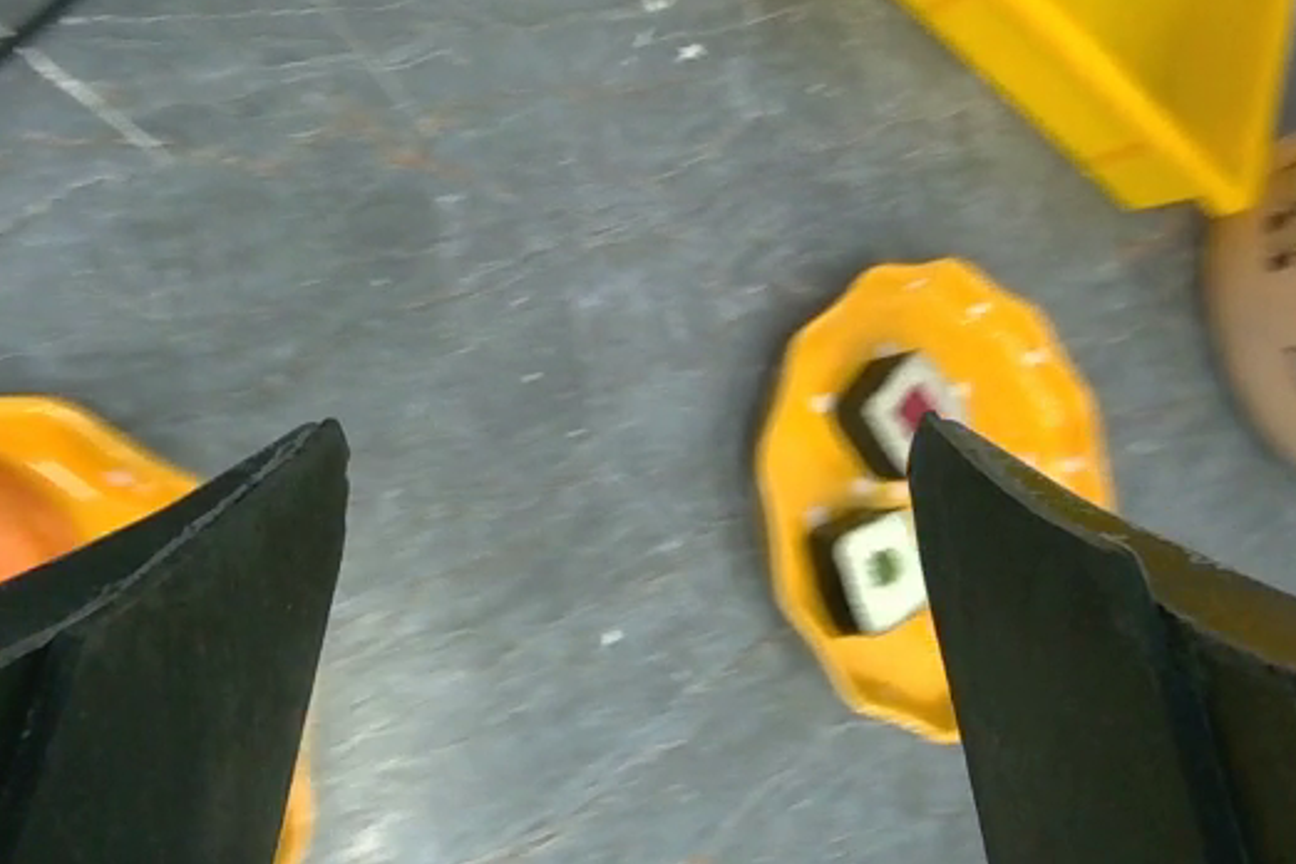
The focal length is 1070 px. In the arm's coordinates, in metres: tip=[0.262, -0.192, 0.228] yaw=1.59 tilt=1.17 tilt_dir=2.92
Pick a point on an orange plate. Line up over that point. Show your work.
Orange plate: pixel (917, 306)
Spot straight below the gripper: (290, 515)
Gap right in the picture ≈ 0.256 m
Gap up in the picture ≈ 0.094 m
Picture right, in the arm's axes = (cos(yaw), sin(yaw)) = (cos(1.59), sin(1.59)) = (-0.019, 1.000)
Picture up, in the arm's axes = (-sin(yaw), cos(yaw)) = (-1.000, -0.019)
Move = gap right × picture right + gap up × picture up = 0.256 × (-0.019, 1.000) + 0.094 × (-1.000, -0.019) = (-0.099, 0.254) m
New position = tip + move = (0.262, -0.192) + (-0.099, 0.254) = (0.163, 0.062) m
Distance to move = √((-0.099)² + 0.254²) = 0.273 m
Lined up before the move (within 0.02 m)? 0.273 ≥ 0.02, so no
